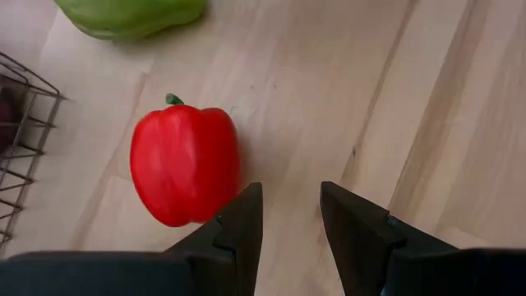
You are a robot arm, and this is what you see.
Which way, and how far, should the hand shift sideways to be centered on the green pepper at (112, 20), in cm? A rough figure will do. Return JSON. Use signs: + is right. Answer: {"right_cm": -12}
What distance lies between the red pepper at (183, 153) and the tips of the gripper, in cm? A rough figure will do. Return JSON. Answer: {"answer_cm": 8}
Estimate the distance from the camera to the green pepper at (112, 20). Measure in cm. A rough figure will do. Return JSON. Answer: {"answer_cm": 19}
